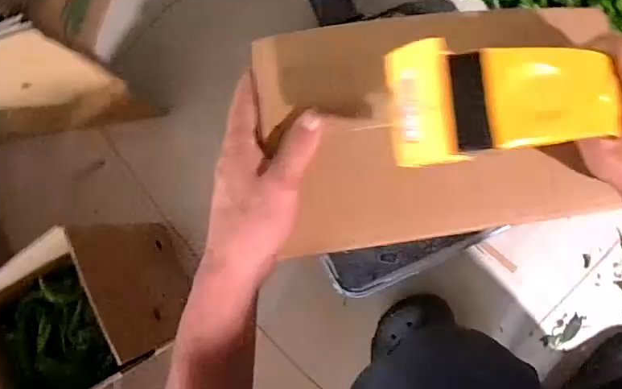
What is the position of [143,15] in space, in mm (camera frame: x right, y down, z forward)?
(-302, -297, 773)

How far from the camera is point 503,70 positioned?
0.246m

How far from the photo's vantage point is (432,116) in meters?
0.237

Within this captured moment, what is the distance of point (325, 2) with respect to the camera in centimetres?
67.1

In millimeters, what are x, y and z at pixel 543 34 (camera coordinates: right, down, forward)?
(173, -129, 340)

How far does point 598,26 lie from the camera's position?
1.078 ft

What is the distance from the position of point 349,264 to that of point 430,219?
10.67 inches

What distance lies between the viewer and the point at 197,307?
317mm

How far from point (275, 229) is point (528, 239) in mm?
477

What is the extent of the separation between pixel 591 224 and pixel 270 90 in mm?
549

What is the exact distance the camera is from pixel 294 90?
1.213ft

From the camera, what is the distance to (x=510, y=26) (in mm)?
346

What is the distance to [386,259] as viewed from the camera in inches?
24.16

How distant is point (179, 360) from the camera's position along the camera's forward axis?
1.031 feet

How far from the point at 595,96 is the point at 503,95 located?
67mm

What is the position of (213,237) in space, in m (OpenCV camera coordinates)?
(-0.067, 0.027, 0.330)
